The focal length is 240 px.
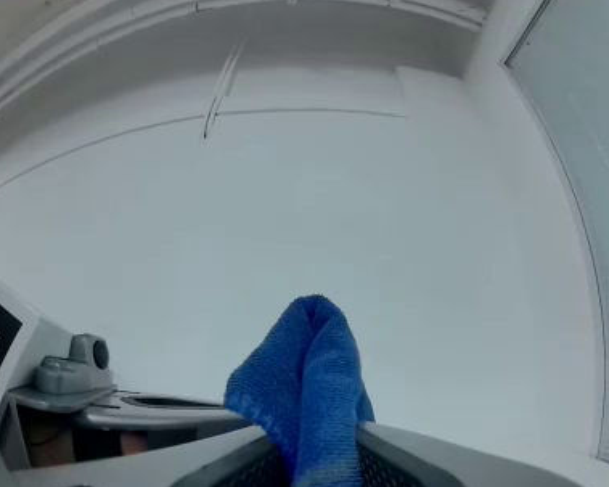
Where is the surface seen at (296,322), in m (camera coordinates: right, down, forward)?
(-0.004, 0.033, 0.099)

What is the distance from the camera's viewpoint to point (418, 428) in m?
0.56

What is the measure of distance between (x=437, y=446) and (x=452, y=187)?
40.47 inches

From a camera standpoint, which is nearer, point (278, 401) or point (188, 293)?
point (278, 401)

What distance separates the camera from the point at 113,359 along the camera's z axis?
666 mm

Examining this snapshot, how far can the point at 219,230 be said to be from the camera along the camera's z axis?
32.54 inches

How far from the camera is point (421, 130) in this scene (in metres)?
0.99

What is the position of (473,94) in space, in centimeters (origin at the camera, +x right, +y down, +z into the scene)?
(88.9, -86.9, 110.6)

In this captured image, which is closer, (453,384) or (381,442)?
(381,442)

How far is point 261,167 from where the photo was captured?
0.92 metres

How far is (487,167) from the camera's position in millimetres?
919

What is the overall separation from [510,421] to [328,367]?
3.313 ft

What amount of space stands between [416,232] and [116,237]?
3.667 ft

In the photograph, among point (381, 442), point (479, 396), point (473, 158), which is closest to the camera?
point (381, 442)

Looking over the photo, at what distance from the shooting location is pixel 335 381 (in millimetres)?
82

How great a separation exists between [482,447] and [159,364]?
1107 mm

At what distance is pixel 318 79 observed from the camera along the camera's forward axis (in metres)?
1.13

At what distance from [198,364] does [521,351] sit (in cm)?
112.9

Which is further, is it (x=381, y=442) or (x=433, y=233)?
(x=433, y=233)

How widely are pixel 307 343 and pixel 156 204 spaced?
0.99 meters

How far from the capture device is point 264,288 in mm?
746

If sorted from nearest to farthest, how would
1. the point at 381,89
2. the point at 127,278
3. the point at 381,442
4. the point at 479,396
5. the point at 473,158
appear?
the point at 381,442, the point at 479,396, the point at 127,278, the point at 473,158, the point at 381,89

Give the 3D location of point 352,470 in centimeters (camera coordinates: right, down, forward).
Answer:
(1.5, 7.6, 5.9)
